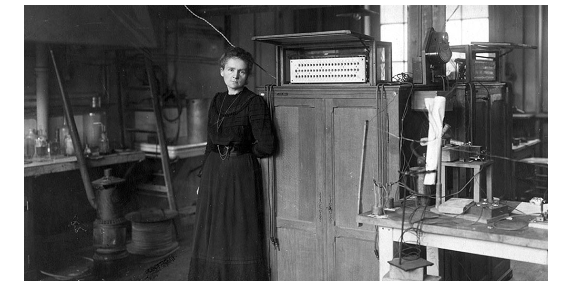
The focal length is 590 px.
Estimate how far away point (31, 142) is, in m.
6.000
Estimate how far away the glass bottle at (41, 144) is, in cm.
606.2
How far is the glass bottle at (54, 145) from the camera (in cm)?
627.3
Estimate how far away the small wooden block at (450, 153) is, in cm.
356.2
